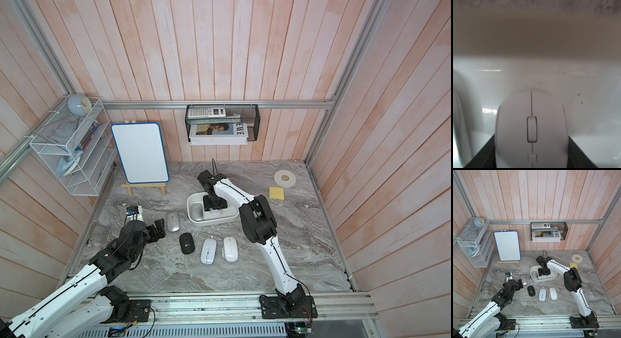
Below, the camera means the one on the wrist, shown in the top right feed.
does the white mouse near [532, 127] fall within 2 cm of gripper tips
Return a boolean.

False

